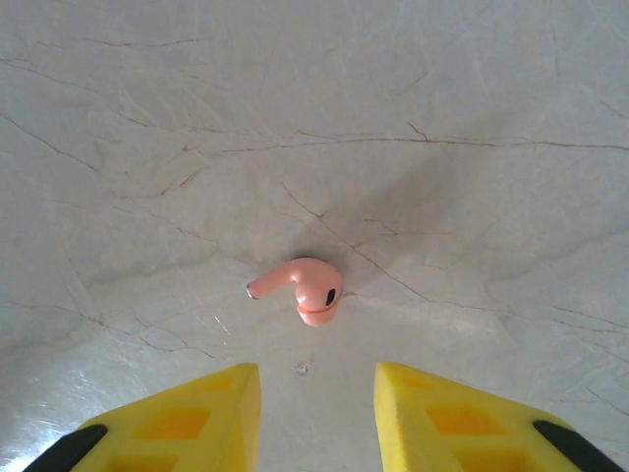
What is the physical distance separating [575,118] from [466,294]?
5.7cm

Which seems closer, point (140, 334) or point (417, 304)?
point (417, 304)

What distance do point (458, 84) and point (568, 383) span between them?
10.0 cm

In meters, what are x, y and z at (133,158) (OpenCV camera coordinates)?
(-0.061, -0.027, 0.132)

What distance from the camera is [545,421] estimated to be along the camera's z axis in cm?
6.2

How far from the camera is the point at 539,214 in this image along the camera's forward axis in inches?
4.26

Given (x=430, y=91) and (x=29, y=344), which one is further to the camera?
(x=29, y=344)

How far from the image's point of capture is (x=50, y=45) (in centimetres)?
12.5

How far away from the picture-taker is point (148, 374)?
166 millimetres

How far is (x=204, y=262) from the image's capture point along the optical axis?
0.458 feet

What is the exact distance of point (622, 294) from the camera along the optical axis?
0.362 feet

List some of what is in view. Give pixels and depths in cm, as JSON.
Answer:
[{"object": "loose earbud", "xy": [307, 287], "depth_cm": 12.5}]

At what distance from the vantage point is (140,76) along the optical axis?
12.1 cm

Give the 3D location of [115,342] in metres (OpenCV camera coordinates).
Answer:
(-0.083, 0.045, 0.165)

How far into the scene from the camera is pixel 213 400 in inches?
2.82

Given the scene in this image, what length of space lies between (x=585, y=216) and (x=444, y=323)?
51mm

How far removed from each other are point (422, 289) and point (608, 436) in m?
0.079

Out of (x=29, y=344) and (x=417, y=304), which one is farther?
(x=29, y=344)
